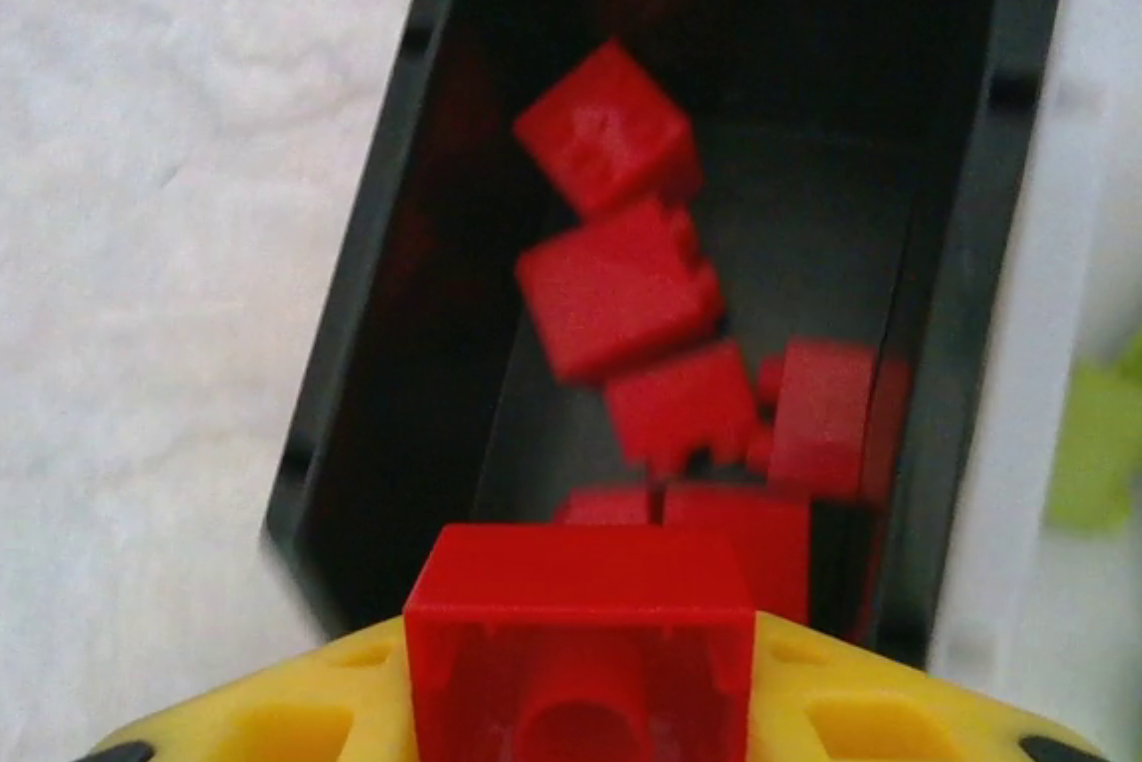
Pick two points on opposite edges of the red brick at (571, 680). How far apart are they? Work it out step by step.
Actual span ~ 3.0 cm
Edge pixels: (410, 680), (751, 680)
Apparent span = 751 - 410 = 341 px
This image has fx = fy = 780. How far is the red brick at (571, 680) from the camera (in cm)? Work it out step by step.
Distance = focal length * actual span / apparent span = 780 * 3.0 / 341 = 6.9 cm
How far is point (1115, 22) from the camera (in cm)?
12.4
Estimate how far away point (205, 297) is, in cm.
26.3
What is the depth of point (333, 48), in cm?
26.4
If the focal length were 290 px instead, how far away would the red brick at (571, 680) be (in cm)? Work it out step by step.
Distance = focal length * actual span / apparent span = 290 * 3.0 / 341 = 2.6 cm
